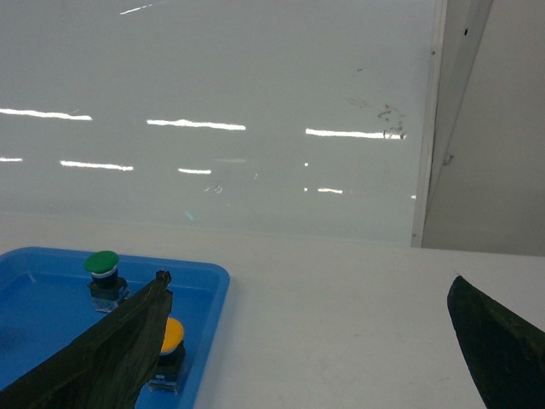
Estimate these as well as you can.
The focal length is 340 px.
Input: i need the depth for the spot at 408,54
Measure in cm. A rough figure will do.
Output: 59 centimetres
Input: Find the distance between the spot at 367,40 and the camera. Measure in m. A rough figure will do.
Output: 0.58 metres
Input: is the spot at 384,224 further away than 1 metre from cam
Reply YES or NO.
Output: NO
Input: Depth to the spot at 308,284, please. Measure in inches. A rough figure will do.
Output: 20 inches
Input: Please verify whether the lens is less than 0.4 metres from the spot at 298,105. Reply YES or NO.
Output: NO
